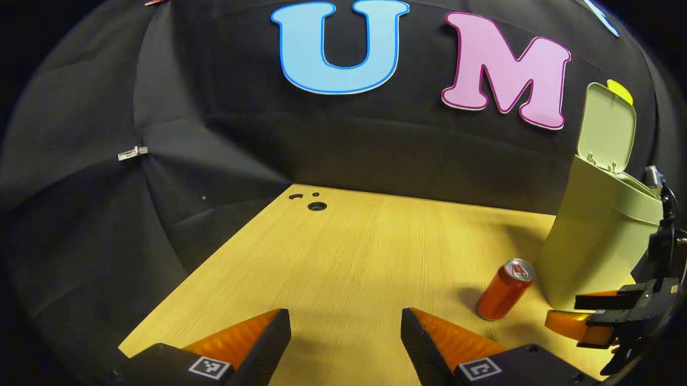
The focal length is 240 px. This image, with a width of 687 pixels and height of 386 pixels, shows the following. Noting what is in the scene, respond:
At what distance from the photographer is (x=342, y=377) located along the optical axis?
21.6 centimetres

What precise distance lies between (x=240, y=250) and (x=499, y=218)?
0.702 meters

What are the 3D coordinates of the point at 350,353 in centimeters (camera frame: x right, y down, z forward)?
(0.8, 24.9, 25.5)

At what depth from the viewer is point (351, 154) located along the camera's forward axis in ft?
2.112

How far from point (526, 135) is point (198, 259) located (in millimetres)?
1087

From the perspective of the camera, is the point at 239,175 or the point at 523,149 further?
the point at 239,175

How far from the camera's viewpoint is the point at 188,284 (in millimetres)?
355

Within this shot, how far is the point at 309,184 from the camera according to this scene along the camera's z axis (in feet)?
2.447

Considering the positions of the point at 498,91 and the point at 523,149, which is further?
the point at 523,149

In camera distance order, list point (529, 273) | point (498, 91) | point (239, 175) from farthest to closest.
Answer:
point (239, 175) → point (498, 91) → point (529, 273)

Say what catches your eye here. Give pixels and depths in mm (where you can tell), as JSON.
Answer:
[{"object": "wooden desk", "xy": [348, 269], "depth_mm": 428}, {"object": "pale green garbage bin", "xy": [596, 247]}, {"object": "orange-red pop can", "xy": [504, 290], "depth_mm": 259}]

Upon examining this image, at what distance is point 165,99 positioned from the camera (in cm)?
50.4

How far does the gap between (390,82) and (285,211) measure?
465mm

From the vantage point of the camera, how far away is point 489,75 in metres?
0.423

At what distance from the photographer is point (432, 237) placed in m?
0.523

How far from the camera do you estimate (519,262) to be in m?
0.275

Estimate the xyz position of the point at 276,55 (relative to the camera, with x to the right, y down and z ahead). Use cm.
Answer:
(-17.2, -40.0, 49.6)

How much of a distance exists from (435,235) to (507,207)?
31.6cm
